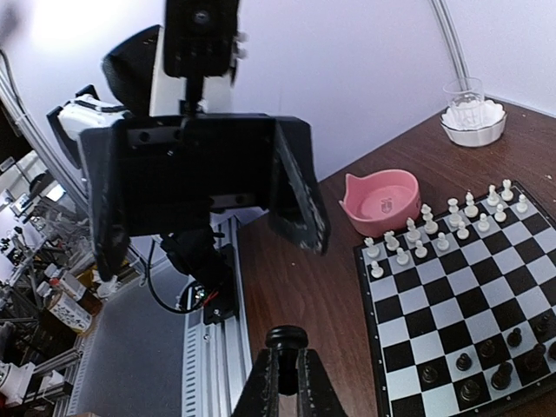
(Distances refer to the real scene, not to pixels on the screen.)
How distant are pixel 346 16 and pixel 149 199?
615 millimetres

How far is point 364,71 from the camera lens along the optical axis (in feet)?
2.031

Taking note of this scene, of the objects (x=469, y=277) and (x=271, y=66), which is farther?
(x=271, y=66)

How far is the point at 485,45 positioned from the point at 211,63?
71.7cm

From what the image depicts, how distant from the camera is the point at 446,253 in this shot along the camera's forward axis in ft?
1.081

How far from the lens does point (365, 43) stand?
0.589m

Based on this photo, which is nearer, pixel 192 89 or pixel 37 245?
pixel 192 89

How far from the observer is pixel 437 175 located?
1.546 feet

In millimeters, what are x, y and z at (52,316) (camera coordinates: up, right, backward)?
(-1160, -2415, -2291)

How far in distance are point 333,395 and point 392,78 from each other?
72.4 centimetres

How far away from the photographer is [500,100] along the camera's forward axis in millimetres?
542

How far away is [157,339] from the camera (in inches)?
19.57

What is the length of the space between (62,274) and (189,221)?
0.737 m

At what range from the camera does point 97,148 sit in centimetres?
11.4

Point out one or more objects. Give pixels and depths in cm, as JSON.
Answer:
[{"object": "board", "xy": [452, 296], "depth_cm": 28.3}, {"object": "pink bowl", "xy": [382, 202], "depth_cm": 48.0}]

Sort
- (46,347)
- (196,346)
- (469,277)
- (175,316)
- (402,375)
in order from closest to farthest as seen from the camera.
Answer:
(402,375) < (469,277) < (196,346) < (175,316) < (46,347)

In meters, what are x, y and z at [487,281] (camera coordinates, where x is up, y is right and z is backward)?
(-0.084, 0.231, -0.269)

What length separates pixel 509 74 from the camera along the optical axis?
0.492 metres
